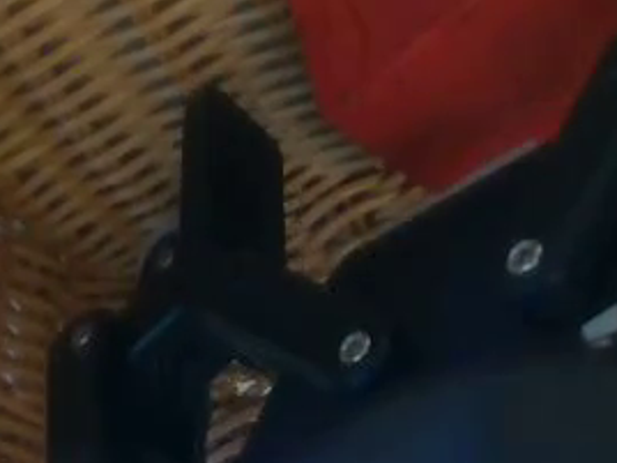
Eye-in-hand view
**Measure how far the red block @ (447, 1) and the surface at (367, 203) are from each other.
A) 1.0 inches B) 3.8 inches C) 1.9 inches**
B

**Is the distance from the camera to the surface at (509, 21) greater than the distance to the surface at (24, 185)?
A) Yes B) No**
B

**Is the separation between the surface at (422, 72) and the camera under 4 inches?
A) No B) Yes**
A

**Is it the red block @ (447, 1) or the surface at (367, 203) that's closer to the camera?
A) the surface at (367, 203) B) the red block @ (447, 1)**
B

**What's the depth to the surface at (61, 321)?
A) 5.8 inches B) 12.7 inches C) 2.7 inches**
B

